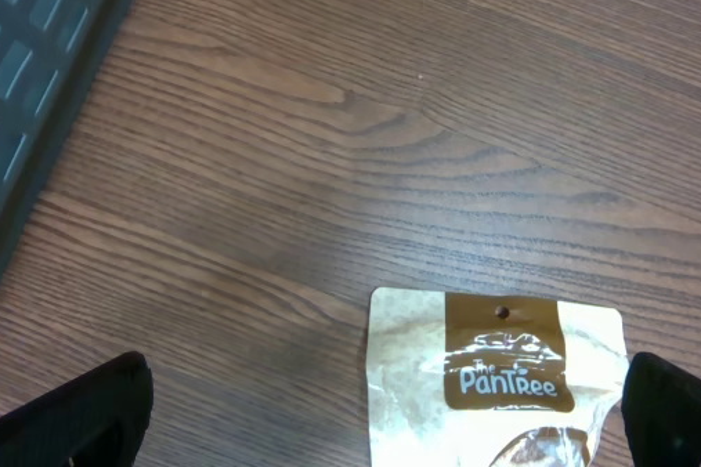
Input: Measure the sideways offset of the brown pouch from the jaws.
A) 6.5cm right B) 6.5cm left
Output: A
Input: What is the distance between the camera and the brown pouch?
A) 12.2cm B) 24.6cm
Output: B
